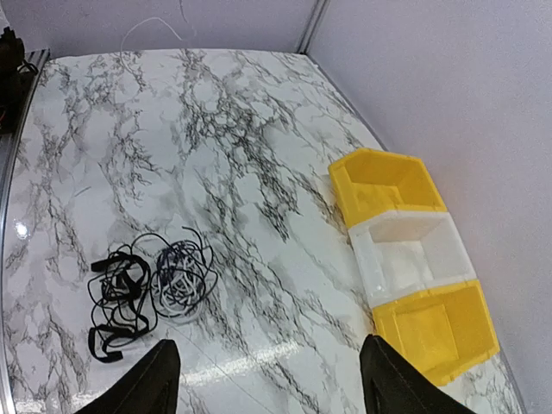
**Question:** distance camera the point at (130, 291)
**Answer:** The point at (130, 291) sits about 29 centimetres away.

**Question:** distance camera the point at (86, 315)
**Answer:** The point at (86, 315) sits about 27 centimetres away.

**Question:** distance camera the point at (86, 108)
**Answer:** The point at (86, 108) sits about 45 centimetres away.

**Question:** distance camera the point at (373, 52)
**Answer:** The point at (373, 52) sits about 61 centimetres away.

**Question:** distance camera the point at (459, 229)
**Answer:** The point at (459, 229) sits about 50 centimetres away.

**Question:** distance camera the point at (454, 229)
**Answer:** The point at (454, 229) sits about 41 centimetres away.

